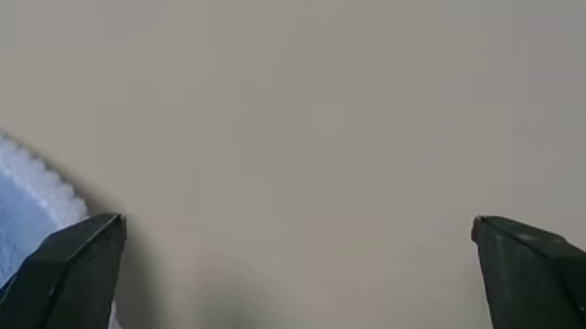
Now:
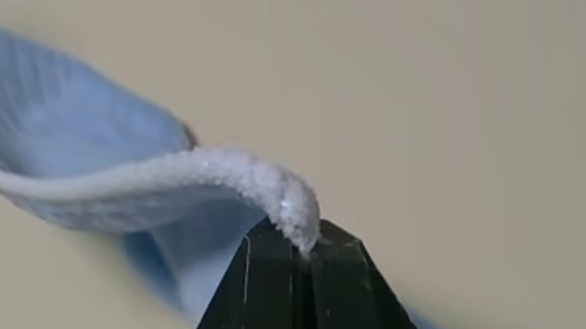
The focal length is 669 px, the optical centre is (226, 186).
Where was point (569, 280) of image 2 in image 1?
[464, 88]
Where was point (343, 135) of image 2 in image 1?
out of view
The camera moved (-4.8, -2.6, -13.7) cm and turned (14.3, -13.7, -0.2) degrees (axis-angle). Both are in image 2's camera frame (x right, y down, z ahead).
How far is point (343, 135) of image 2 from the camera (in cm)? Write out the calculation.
Same point in image 1: out of view, so can't triangulate
Depth ≈ 41.5 cm
